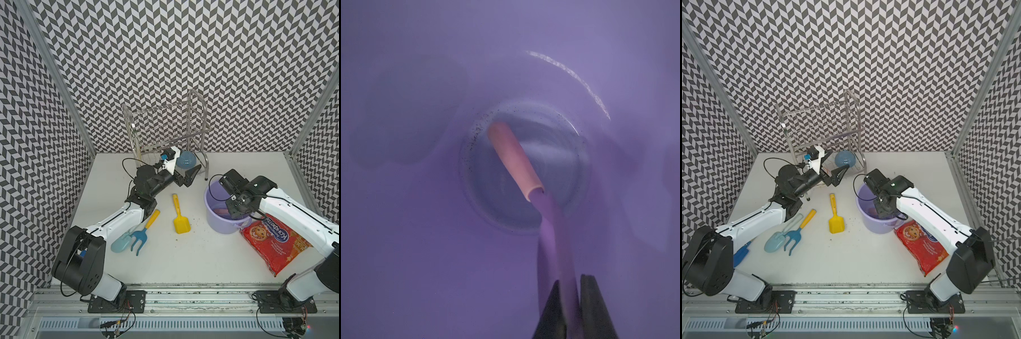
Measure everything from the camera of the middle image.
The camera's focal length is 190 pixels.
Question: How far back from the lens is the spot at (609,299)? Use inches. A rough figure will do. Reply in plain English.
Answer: From the viewpoint of this photo, the spot at (609,299) is 5 inches away.

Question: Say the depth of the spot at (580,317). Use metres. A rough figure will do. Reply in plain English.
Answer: The z-distance from the camera to the spot at (580,317) is 0.06 metres.

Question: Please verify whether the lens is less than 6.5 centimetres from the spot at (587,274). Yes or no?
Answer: No.

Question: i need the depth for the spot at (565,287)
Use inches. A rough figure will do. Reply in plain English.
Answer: The z-distance from the camera to the spot at (565,287) is 3 inches.

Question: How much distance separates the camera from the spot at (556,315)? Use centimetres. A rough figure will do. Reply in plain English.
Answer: The spot at (556,315) sits 6 centimetres from the camera.

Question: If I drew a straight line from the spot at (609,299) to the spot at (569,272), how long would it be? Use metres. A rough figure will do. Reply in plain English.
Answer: Between the spot at (609,299) and the spot at (569,272), the distance is 0.06 metres.

